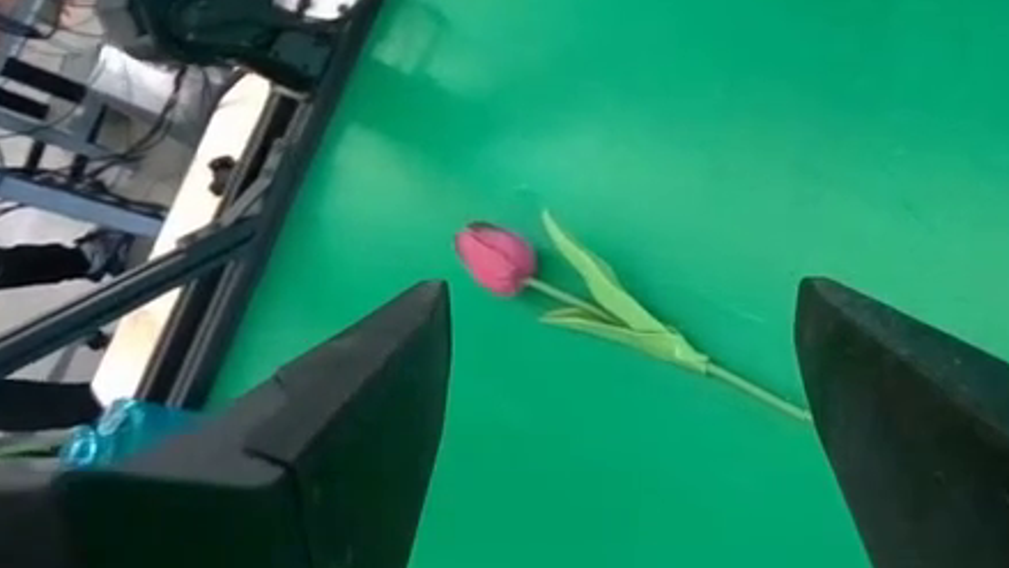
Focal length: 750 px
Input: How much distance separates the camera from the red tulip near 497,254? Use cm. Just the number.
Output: 39.4
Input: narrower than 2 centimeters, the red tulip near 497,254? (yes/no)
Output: no
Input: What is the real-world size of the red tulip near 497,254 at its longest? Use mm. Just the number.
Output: 47
